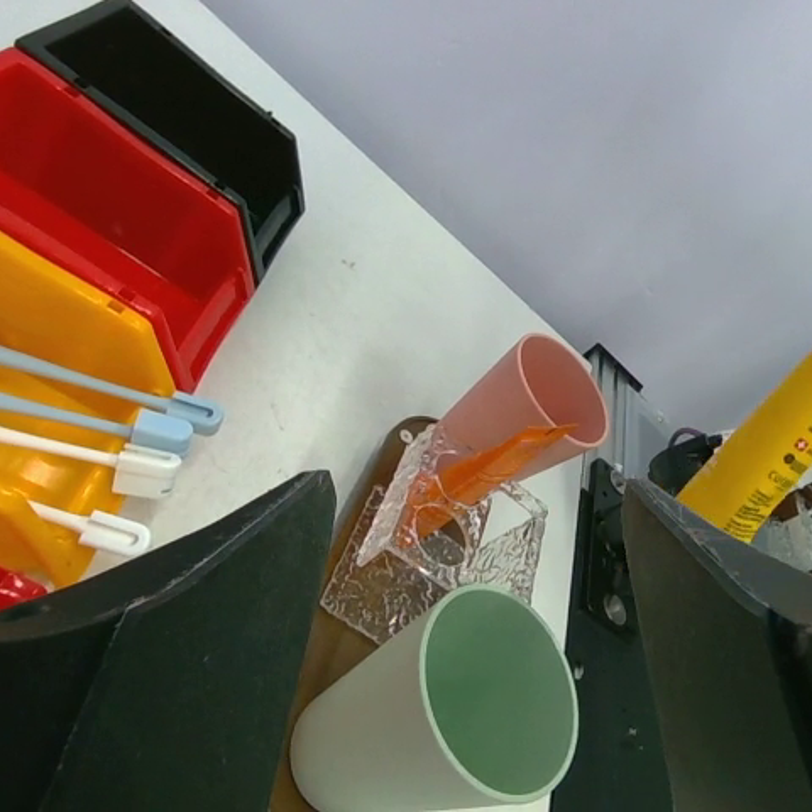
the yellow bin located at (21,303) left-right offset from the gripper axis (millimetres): left by 229
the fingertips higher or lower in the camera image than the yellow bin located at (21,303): lower
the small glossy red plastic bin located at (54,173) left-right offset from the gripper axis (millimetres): left by 271
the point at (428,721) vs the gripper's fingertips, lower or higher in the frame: lower
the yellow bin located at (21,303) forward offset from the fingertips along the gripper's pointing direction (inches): 6
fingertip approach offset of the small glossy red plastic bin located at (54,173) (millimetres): 285
